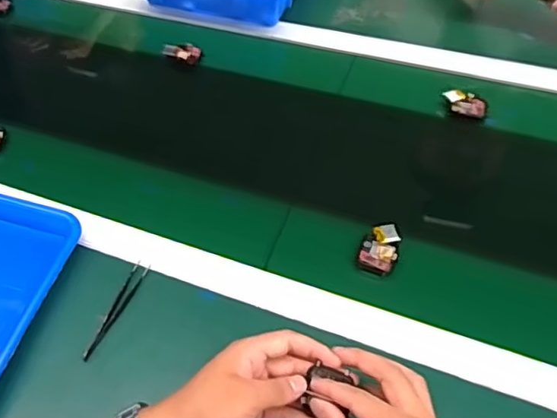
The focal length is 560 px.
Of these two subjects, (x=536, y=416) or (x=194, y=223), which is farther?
(x=194, y=223)

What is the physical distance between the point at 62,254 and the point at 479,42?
69.7 cm

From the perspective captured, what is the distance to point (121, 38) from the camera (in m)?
1.219

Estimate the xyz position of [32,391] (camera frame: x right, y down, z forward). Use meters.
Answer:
(-0.219, 0.161, 0.467)

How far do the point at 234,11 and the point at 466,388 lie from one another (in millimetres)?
594

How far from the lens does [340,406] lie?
1.430 feet

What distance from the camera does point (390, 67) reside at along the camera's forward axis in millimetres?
842

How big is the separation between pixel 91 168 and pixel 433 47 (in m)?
0.539

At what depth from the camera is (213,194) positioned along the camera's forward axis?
0.828 meters

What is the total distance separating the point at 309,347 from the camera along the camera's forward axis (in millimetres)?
457

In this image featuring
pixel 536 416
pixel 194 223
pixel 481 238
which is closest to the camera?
pixel 536 416

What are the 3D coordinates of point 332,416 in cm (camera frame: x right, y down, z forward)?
(3.6, 15.5, 43.4)

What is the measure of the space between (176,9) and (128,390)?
23.94 inches

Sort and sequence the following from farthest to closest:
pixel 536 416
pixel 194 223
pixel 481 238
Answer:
pixel 481 238 → pixel 194 223 → pixel 536 416

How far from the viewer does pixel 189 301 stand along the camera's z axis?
1.794 ft

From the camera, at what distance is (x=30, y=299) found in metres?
0.498

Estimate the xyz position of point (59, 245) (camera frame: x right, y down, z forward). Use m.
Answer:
(-0.226, 0.038, 0.545)

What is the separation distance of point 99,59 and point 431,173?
79.8 centimetres

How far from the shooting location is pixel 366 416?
1.365 feet

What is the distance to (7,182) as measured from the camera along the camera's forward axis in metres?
0.668

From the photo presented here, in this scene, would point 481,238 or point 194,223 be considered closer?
point 194,223

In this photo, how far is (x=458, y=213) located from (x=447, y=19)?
0.455 m
